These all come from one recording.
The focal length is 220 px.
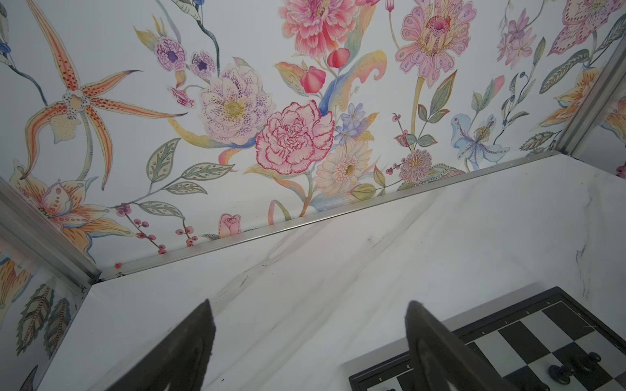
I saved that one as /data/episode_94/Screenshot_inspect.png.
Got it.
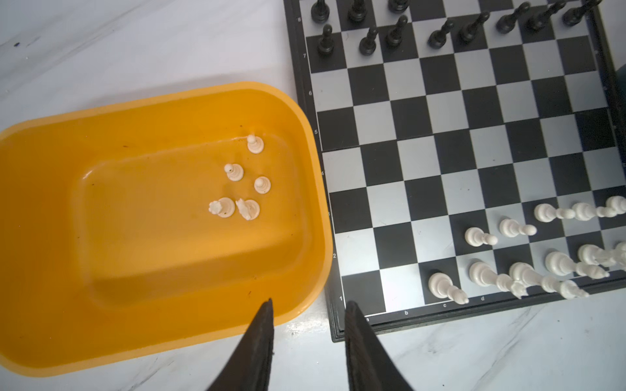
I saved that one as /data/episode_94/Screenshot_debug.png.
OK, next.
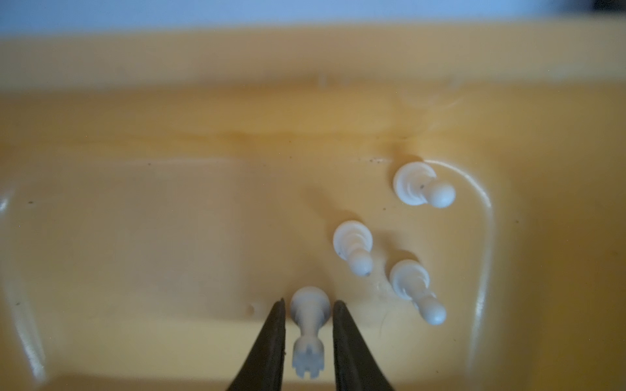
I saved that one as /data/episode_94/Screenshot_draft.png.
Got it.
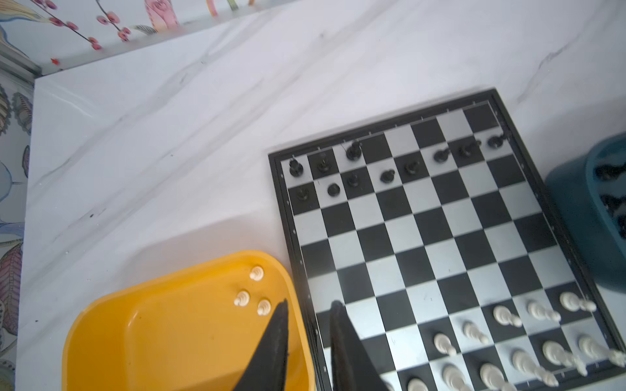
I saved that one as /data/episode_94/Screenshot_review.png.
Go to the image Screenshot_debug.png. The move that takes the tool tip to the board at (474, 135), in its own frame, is 16 cm right, 4 cm up and 15 cm forward.
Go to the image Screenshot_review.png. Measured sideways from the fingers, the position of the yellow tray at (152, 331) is 20 cm left.
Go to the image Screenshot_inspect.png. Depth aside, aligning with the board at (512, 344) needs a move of 24 cm right and 18 cm down.
